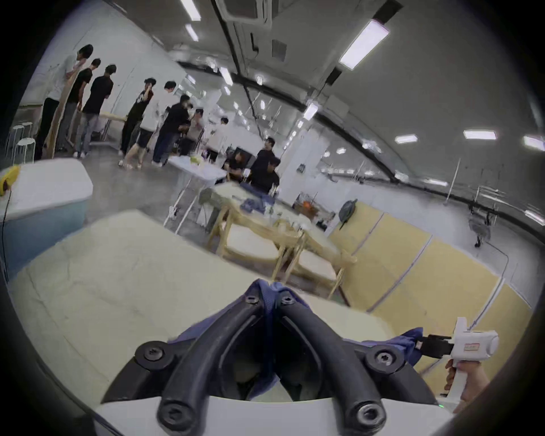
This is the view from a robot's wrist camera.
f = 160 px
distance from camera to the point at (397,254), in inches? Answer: Roughly 59.9 in.
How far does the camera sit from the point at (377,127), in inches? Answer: 210.8 in, roughly.
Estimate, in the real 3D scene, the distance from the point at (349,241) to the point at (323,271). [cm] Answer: Best guess: 142.3 cm.
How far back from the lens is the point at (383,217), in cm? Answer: It's roughly 205.0 cm from the lens.
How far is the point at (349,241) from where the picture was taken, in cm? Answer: Approximately 255.4 cm.
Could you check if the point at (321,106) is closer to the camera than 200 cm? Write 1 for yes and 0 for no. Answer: 0
